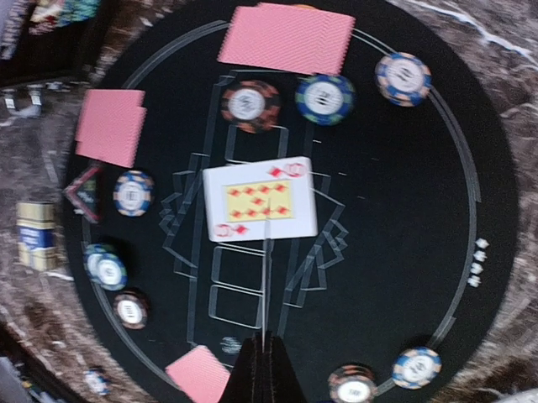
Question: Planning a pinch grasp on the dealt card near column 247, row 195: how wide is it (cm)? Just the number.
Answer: 6.2

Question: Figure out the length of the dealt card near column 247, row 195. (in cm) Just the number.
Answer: 9.2

